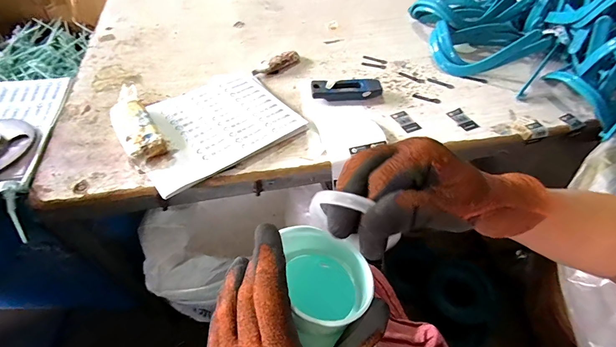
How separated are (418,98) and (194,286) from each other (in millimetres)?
544

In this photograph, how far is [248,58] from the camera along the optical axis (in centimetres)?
72.1

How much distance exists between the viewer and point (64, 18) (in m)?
1.104

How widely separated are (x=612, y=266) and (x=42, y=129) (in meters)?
0.781

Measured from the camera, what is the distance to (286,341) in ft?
0.596

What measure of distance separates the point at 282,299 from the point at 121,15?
0.903 metres

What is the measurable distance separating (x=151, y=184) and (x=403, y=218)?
0.410 metres

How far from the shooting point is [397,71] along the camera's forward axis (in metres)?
0.705

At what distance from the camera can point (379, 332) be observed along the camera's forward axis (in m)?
0.210

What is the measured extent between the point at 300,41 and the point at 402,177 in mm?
656

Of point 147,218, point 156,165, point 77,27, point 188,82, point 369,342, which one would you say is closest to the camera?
point 369,342

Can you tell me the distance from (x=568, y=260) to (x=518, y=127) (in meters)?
0.366

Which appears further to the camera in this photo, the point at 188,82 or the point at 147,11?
the point at 147,11

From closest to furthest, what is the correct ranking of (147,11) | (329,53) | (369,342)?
1. (369,342)
2. (329,53)
3. (147,11)

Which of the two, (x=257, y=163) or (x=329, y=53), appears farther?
(x=329, y=53)

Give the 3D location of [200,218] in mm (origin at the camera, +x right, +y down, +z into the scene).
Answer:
(-226, 94, 681)

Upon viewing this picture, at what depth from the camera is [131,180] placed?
1.585ft

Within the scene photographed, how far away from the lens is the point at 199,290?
0.564 meters

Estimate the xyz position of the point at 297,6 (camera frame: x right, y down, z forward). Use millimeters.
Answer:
(-28, -452, 875)

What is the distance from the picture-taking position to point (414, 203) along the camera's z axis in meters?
0.191

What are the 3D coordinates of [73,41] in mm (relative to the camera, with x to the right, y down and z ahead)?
(-784, -441, 1084)

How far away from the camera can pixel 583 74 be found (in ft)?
1.925

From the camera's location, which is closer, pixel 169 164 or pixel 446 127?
pixel 169 164
